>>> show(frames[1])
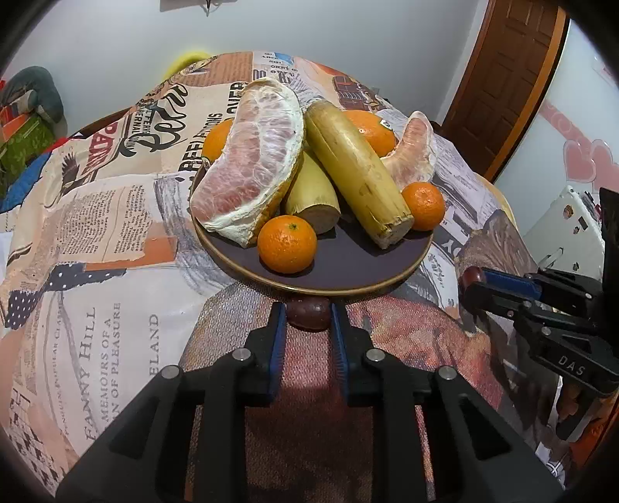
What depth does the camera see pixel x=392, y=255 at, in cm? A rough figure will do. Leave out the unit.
16
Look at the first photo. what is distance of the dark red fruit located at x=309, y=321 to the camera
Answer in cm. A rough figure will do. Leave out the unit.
12
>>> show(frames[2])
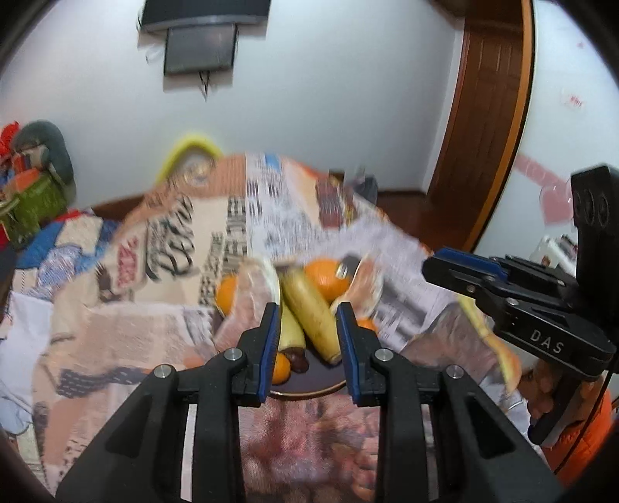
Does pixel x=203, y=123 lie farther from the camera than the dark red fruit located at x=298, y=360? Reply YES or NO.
YES.
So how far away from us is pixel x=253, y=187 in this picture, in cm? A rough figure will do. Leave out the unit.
58
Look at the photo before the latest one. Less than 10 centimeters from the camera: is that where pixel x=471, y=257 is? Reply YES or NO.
NO.
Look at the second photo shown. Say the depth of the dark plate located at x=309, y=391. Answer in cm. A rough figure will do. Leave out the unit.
20
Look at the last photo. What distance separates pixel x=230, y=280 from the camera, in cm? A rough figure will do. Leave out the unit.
26
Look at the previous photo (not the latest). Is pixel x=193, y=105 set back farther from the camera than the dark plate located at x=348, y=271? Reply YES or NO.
YES.
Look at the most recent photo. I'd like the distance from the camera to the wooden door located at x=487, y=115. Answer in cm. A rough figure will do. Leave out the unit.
133
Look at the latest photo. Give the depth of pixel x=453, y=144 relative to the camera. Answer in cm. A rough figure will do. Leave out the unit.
176
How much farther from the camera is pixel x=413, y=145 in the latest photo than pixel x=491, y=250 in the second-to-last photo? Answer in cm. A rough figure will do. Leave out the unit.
170
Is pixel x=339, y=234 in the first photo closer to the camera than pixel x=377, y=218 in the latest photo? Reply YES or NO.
YES.
